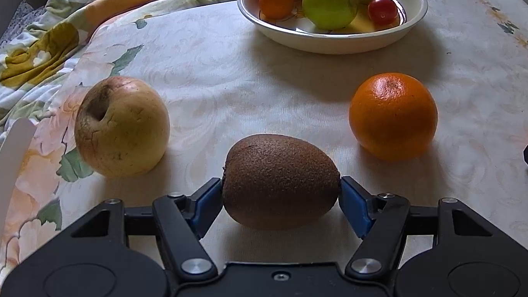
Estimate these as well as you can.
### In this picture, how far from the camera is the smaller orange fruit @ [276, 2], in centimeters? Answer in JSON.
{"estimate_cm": 27.1}

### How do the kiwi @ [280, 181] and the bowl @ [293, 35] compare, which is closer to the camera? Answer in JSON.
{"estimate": "kiwi"}

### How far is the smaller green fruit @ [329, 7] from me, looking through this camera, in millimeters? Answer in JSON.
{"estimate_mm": 235}

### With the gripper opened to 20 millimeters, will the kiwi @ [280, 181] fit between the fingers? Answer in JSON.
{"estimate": false}

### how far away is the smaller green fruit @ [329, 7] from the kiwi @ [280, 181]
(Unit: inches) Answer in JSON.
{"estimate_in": 6.8}

